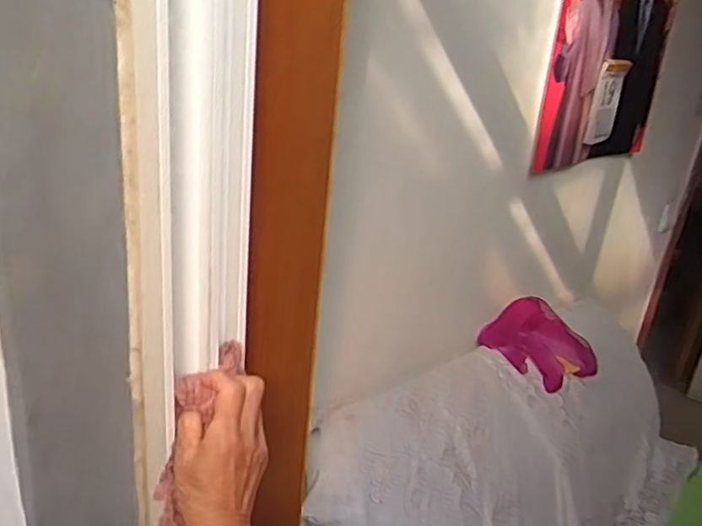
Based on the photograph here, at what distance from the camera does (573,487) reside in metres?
1.290

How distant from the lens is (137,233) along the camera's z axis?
1.646ft

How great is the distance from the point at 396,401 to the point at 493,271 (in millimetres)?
397

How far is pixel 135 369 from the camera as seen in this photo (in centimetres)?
55.7

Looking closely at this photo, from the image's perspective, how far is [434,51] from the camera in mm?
940

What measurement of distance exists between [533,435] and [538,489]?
3.86 inches

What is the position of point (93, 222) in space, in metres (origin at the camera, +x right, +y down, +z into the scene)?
(-0.193, -0.030, 0.479)

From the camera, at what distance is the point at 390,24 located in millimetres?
872

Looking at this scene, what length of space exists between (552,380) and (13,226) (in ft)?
3.649

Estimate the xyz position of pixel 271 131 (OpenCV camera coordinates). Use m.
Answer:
(-0.067, -0.110, 0.538)

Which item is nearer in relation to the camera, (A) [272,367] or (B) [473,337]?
(A) [272,367]

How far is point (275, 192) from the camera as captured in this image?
557 millimetres

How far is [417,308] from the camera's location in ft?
3.790

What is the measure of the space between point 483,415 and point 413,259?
315 mm

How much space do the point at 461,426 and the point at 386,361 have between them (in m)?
0.187

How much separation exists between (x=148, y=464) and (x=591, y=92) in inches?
42.23

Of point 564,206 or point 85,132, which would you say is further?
point 564,206

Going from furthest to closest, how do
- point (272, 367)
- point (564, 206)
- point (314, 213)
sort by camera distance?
point (564, 206), point (272, 367), point (314, 213)

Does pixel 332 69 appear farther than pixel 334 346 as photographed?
No

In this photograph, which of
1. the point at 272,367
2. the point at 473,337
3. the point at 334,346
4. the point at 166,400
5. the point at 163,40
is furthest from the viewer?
the point at 473,337

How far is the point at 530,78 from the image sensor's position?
1.152m

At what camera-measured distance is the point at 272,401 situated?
69.0 centimetres

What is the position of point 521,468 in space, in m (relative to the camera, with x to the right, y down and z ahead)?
(0.311, 0.376, 1.174)
